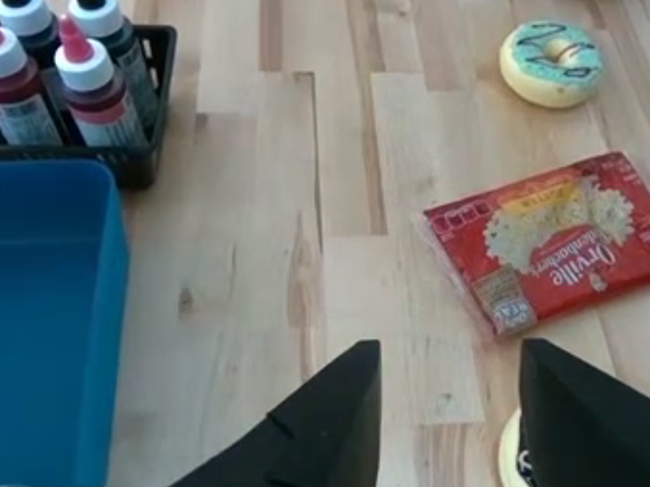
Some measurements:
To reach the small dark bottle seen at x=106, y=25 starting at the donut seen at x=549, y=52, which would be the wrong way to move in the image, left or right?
right
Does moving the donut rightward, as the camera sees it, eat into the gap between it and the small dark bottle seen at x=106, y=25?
no
